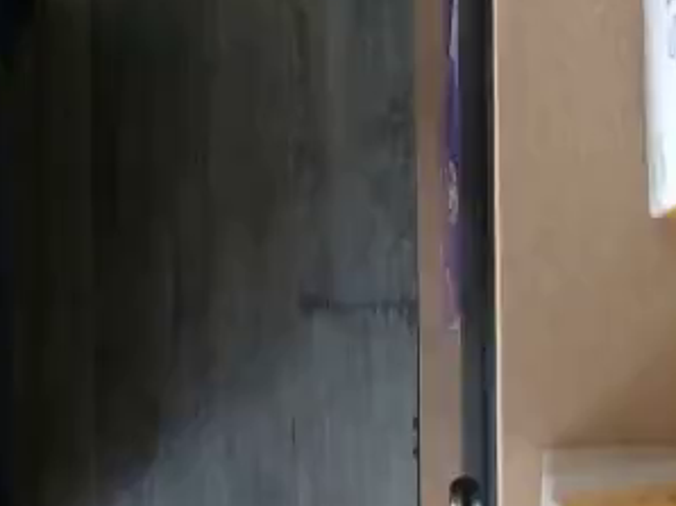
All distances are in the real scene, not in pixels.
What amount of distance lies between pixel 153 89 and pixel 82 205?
0.096m

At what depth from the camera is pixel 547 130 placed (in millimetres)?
259

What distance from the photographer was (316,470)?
0.966 m

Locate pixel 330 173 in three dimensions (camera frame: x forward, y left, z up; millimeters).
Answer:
(987, 6, 57)

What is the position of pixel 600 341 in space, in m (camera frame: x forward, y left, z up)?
(0.255, -0.050, -0.017)

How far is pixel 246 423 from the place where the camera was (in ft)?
3.186

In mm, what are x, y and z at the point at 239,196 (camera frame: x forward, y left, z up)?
(988, 70, 41)

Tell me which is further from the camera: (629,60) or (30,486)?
(30,486)

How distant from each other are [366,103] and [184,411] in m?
0.255

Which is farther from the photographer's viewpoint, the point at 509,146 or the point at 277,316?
the point at 277,316

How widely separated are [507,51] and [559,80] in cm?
1.2

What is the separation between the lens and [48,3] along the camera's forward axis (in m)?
1.007

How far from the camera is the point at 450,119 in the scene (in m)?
0.748

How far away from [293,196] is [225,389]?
145 mm

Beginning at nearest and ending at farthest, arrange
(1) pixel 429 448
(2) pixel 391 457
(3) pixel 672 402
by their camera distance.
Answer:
(3) pixel 672 402
(1) pixel 429 448
(2) pixel 391 457

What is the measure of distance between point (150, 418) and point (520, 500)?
2.438 feet

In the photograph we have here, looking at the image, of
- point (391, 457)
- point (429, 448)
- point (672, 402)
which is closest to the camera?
point (672, 402)

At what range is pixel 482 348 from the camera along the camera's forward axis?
27.6cm

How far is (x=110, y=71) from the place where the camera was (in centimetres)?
100.0

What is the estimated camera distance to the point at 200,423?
972 millimetres

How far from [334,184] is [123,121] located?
6.15 inches

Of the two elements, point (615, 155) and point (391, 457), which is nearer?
point (615, 155)

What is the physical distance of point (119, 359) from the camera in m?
0.979
